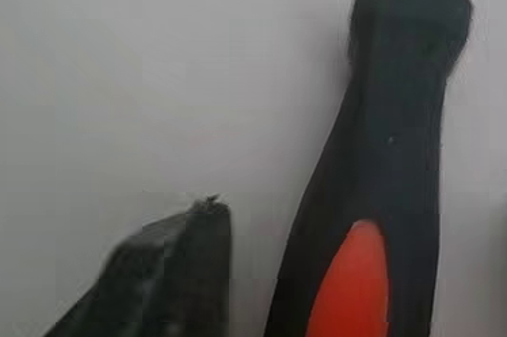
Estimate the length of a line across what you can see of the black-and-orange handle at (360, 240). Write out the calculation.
True span ~ 2.3 cm
Edge pixels: (293, 228), (437, 255)
Span in pixels = sqrt((437 - 293)**2 + (255 - 228)**2) = 147 px
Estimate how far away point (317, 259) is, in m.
0.081
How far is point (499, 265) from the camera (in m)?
0.099
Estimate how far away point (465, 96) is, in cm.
10.9
